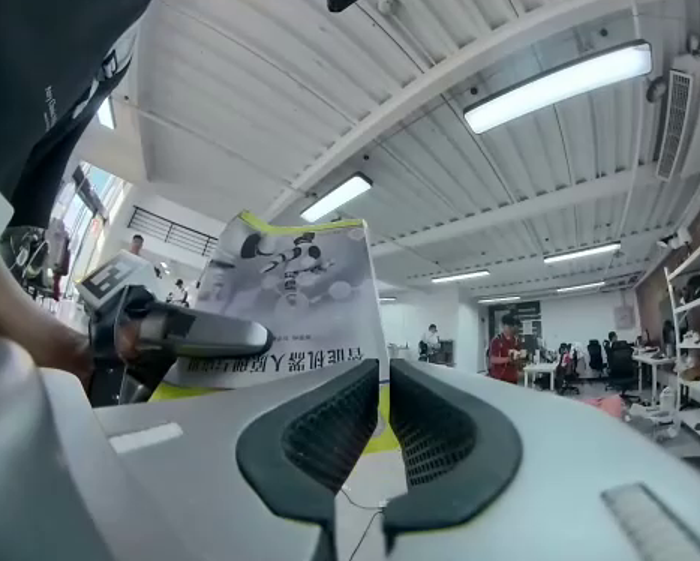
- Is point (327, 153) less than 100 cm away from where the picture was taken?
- no
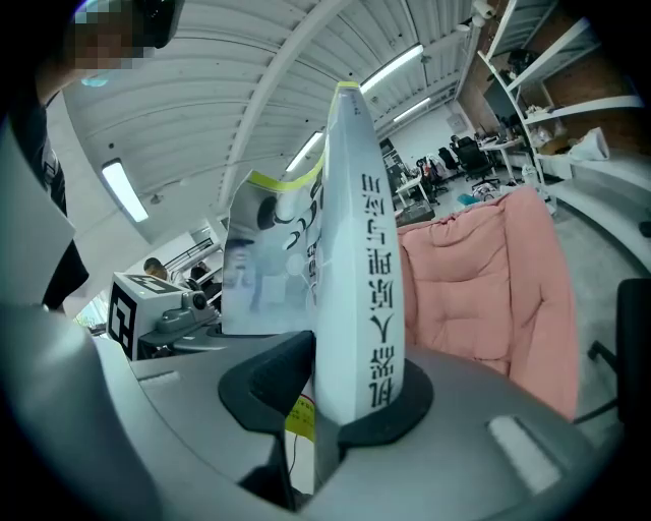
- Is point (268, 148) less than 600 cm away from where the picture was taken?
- yes
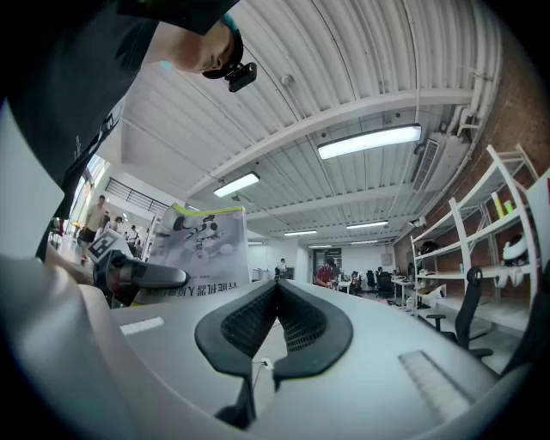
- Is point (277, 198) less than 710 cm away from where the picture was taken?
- yes
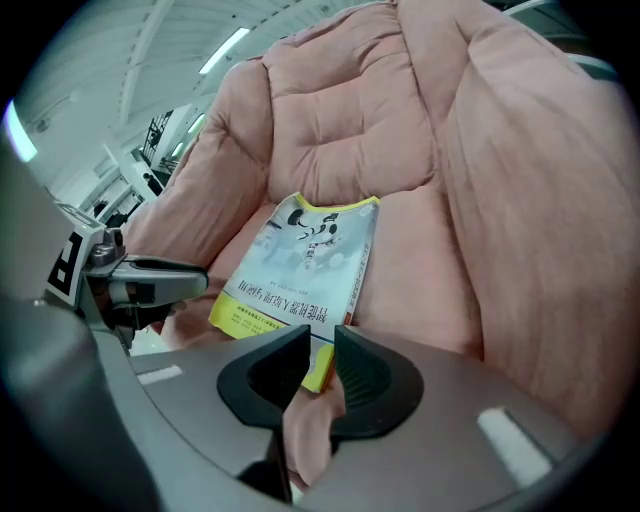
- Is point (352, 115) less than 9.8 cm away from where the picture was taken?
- no
